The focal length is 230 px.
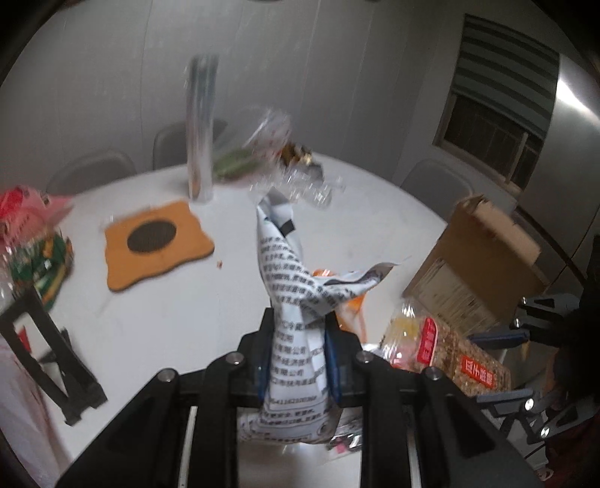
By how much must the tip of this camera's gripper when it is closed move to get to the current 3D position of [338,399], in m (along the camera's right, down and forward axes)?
(0.013, 0.013, -0.066)

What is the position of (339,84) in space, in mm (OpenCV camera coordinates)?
(237, -983, 1055)

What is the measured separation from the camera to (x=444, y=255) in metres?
0.25

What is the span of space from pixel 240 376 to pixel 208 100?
0.42m

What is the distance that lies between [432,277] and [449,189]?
96.5cm

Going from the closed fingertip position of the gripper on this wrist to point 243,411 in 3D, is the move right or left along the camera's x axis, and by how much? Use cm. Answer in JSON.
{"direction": "left", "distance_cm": 2.0}

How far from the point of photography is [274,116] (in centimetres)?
44.1

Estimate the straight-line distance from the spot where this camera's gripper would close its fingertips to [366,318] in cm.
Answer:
19.7

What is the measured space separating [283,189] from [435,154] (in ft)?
5.72

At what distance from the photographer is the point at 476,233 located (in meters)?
0.20

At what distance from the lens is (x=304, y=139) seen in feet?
3.98

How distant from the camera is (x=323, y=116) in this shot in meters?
1.17

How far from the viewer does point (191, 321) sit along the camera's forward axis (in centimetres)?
24.9

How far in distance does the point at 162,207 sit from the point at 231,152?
0.606 feet

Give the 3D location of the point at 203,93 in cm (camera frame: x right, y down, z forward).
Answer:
(-16.4, -27.5, 29.9)

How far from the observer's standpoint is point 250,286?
0.31 meters

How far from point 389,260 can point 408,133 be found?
6.094 feet

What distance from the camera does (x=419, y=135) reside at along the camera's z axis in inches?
63.16

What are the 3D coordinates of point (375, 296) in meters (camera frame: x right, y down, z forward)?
(0.116, 0.064, 0.327)

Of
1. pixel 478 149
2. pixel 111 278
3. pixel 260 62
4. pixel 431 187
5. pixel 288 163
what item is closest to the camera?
pixel 111 278

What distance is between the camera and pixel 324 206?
498 millimetres

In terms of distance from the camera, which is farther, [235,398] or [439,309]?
[439,309]

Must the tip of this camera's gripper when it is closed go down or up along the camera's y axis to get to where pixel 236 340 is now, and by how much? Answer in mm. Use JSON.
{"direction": "down", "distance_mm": 65}

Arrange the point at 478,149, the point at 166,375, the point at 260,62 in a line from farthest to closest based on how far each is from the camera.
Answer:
the point at 478,149
the point at 260,62
the point at 166,375

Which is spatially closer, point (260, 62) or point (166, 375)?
point (166, 375)

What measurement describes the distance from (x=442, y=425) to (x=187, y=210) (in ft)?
1.51

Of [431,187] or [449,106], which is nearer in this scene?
[431,187]
